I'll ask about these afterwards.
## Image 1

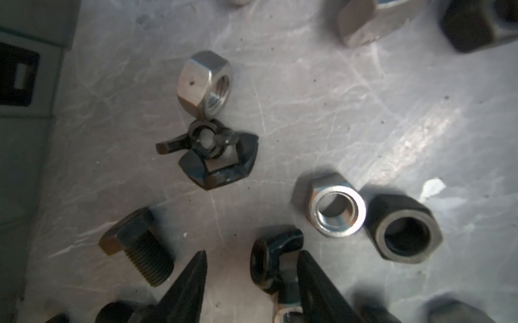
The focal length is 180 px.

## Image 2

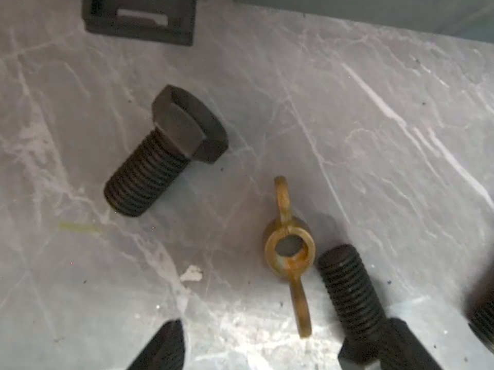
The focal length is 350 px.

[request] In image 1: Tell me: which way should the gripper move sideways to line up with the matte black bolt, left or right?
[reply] left
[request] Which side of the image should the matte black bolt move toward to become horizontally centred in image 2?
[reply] left
